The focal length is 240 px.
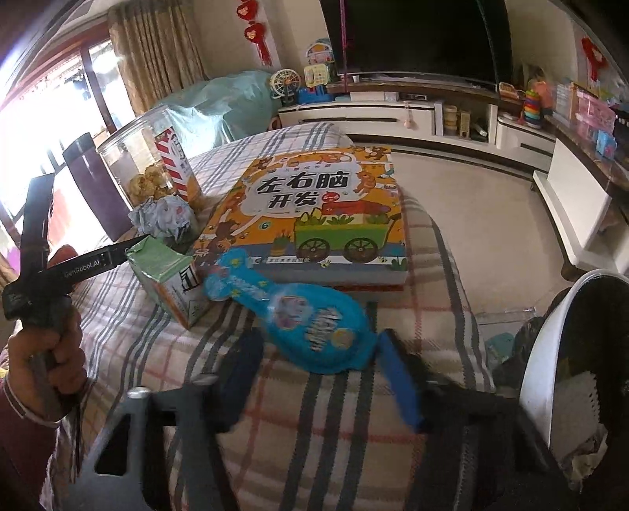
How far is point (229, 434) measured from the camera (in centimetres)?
9.7

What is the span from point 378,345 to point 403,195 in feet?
0.510

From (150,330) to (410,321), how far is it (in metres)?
0.192

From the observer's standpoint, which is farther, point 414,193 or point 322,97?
point 322,97

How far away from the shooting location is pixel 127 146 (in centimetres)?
17.5

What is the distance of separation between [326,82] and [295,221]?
1.748 meters

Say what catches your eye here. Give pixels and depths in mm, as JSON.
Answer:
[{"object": "plaid tablecloth", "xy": [334, 413], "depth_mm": 97}, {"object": "blue wrapper", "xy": [315, 326], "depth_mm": 116}]

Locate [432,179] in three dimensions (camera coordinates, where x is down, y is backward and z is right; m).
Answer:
(-0.472, -1.109, 0.594)

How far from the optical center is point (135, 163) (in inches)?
7.52

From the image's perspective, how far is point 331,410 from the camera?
0.099 meters

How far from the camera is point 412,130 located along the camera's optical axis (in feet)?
4.045

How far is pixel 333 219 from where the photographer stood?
0.162 metres

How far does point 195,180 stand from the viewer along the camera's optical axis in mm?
257

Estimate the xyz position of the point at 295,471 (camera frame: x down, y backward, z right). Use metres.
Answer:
(0.091, -0.081, -0.011)

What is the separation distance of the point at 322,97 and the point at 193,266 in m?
1.744

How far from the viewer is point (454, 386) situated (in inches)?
2.67

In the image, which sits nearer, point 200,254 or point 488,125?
point 200,254

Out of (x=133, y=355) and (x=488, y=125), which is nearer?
(x=133, y=355)
